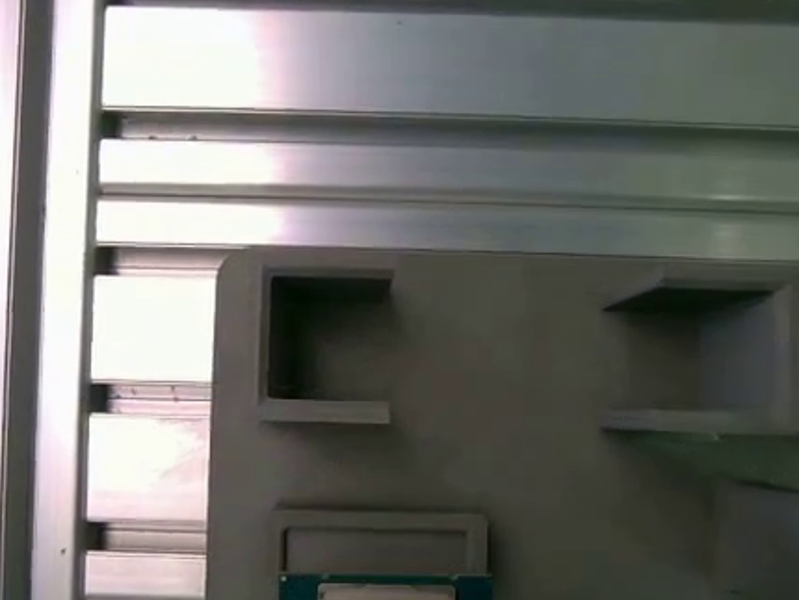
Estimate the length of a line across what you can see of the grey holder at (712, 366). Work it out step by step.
Physical size ≈ 3.5 cm
Edge pixels: (701, 431), (703, 279)
Apparent size = √((703 - 701)² + (431 - 279)²) = 152 px
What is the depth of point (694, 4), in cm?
21.6
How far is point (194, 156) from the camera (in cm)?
21.6
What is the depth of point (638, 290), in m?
0.180
